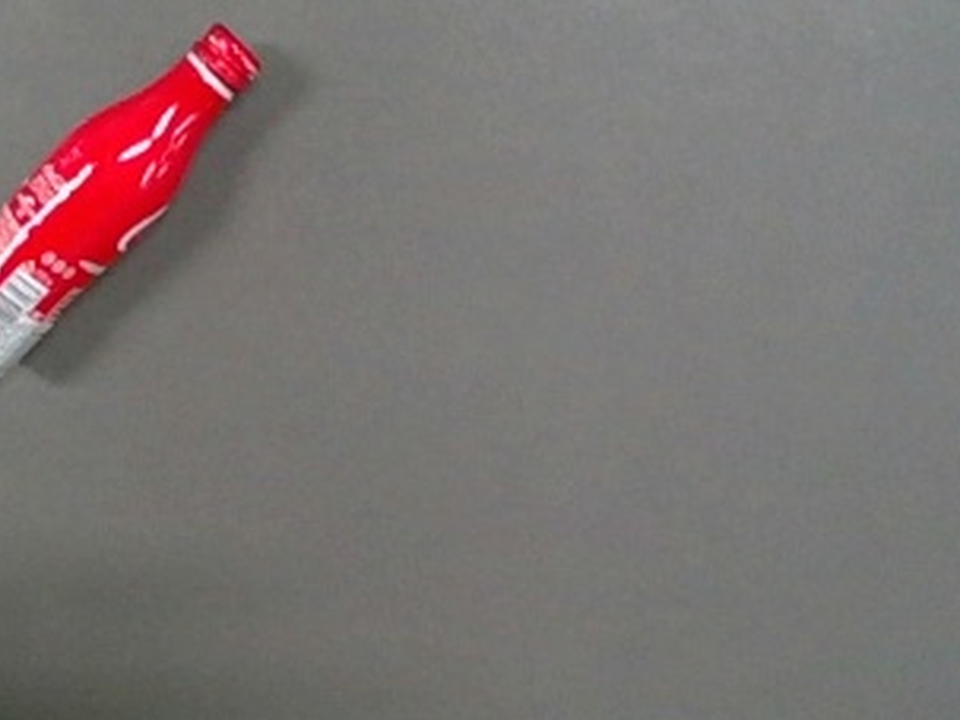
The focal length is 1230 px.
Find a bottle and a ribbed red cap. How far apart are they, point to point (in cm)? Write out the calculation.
Bottle: pixel (118, 166), depth ≈ 51.0 cm
Ribbed red cap: pixel (229, 61), depth ≈ 52.2 cm
Gap across the image ≈ 6.5 cm
Depth gap = 52.2 - 51.0 = 1.2 cm
Straight-line distance = sqrt(gap across the image^2 + depth gap^2) = sqrt(6.5^2 + 1.2^2) = 6.6 cm
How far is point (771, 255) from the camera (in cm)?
57.9
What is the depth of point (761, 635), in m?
0.606
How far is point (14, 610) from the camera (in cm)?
59.9
